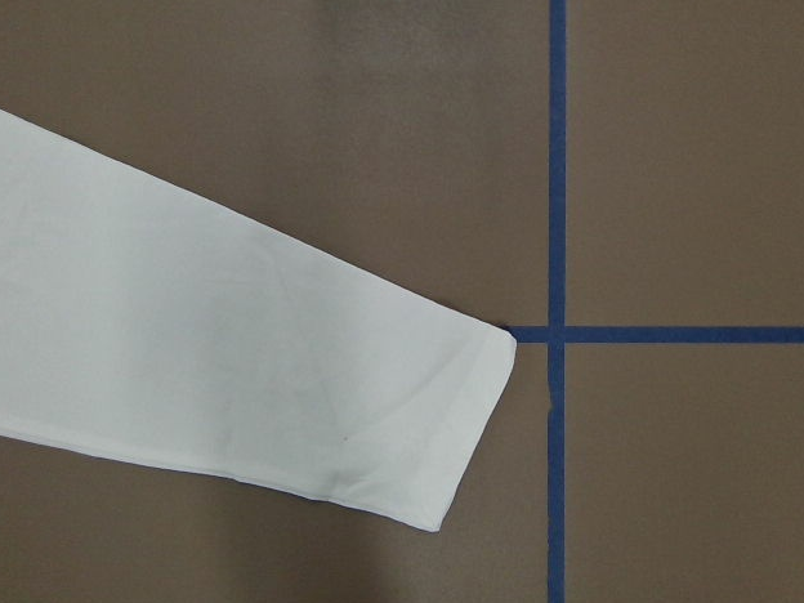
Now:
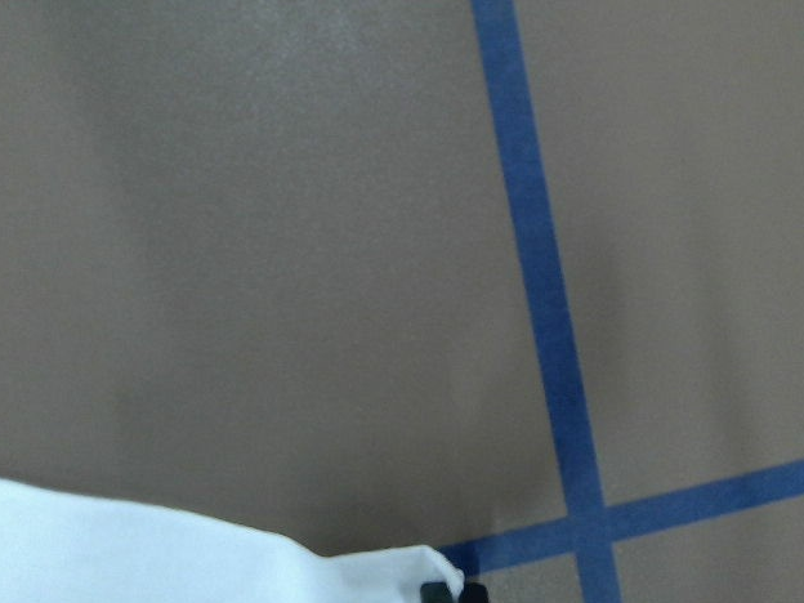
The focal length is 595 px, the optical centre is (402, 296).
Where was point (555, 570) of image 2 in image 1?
[537, 350]
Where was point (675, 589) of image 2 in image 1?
[592, 373]
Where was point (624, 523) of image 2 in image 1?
[572, 334]
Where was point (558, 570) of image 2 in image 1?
[538, 350]
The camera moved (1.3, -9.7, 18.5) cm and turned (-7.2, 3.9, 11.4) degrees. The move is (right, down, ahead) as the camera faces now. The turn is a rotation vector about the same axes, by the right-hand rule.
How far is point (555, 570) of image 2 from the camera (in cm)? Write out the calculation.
Match in image 1: (537, 350)
Lens distortion: small
Corrected for the turn = (537, 350) rotated by (7.2, -3.9, -11.4) degrees = (496, 252)
Shift in y = 252 − 570 = -318 px
Pixels from centre = 252 − 296 = -44 px
Depth = (focal length × move down − pixels from centre × move ahead) ÷ shift = (595 × (-9.7) − (-44) × 18.5) ÷ (-318) = (-5771.5 − (-814)) ÷ (-318) = -4957.5 ÷ (-318) = 15.6 cm
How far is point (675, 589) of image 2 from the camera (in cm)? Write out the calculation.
Match in image 1: (592, 373)
Lens distortion: small
Corrected for the turn = (592, 373) rotated by (7.2, -3.9, -11.4) degrees = (552, 263)
Shift in y = 263 − 589 = -326 px
Pixels from centre = 263 − 296 = -33 px
Depth = (focal length × move down − pixels from centre × move ahead) ÷ shift = (595 × (-9.7) − (-33) × 18.5) ÷ (-326) = (-5771.5 − (-610.5)) ÷ (-326) = -5161 ÷ (-326) = 15.8 cm
